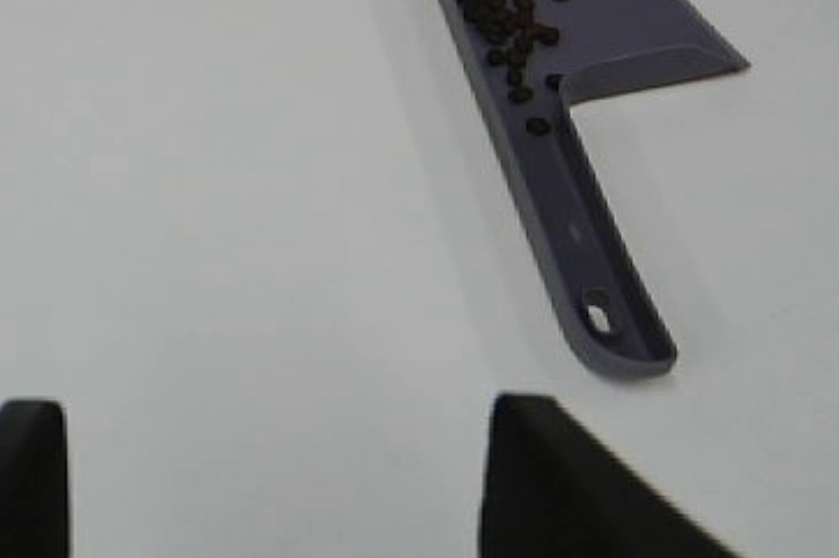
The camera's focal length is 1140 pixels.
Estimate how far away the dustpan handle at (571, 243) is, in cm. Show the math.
Real size ≈ 3.2 cm
Opposite edges: (537, 257), (615, 226)
Size in pixels = √((615 − 537)² + (257 − 226)²) = 84 px
Depth = focal length × real size ÷ size in pixels = 1140 × 3.2 ÷ 84 = 43.4 cm
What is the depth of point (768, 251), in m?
0.44
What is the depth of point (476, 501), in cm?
38.6
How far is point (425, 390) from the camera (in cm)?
41.6
